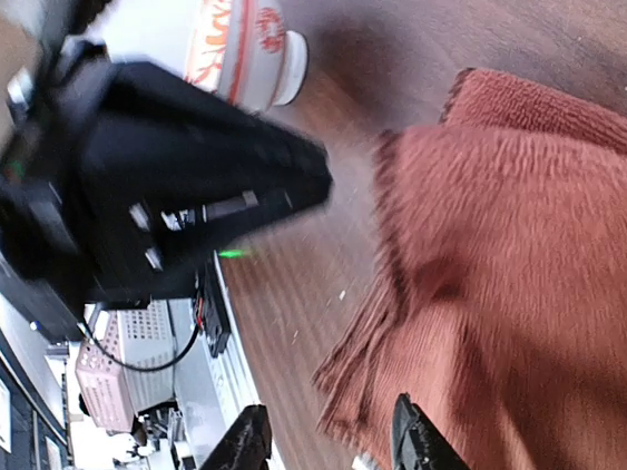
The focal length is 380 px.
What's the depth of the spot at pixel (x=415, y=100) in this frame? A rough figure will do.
14 cm

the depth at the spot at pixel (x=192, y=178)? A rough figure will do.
10 cm

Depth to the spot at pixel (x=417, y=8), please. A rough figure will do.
13 cm

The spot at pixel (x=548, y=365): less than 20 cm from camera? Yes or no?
Yes

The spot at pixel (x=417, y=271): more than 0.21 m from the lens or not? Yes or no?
No

